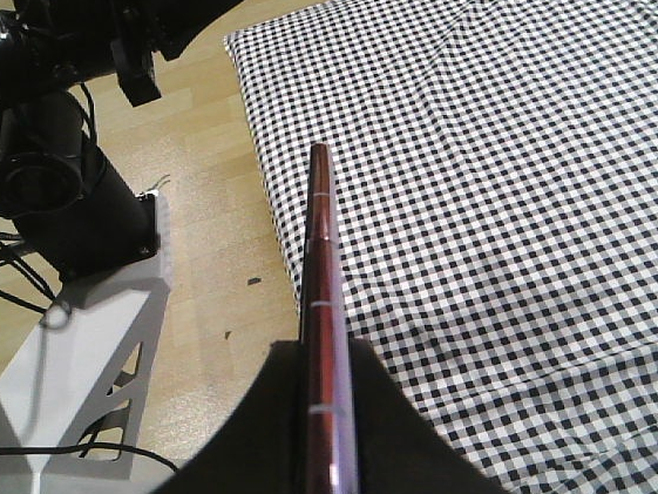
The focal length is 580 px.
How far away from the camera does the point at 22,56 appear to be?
0.376 m

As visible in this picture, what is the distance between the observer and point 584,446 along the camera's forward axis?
62.3 centimetres

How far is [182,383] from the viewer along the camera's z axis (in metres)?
1.322

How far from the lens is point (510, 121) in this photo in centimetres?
91.5

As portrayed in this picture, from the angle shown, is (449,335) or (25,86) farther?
(449,335)

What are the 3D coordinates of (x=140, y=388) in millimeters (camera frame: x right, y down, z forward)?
(-182, 137, 563)

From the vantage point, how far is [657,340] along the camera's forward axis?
662mm

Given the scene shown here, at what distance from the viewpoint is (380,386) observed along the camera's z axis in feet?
0.316

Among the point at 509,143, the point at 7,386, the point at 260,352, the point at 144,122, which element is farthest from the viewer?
the point at 144,122

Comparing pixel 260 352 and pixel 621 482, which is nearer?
pixel 621 482

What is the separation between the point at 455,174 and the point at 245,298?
0.715m

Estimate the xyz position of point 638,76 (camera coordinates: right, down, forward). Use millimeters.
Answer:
(481, -265, 916)

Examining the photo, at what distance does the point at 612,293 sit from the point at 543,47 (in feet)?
1.611

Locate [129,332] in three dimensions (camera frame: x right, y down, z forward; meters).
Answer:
(-0.174, 0.075, 0.508)

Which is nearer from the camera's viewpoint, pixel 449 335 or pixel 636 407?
pixel 636 407

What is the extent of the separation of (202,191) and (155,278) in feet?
3.860

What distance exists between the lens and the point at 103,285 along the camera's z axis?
1.740 feet

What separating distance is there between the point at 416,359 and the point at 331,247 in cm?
60.7

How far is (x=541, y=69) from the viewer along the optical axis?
3.177 ft

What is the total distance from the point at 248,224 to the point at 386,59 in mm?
653

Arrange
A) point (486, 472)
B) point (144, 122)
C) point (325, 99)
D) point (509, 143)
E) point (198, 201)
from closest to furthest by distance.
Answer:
point (486, 472)
point (509, 143)
point (325, 99)
point (198, 201)
point (144, 122)

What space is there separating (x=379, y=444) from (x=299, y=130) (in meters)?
0.955

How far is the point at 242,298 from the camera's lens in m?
1.424
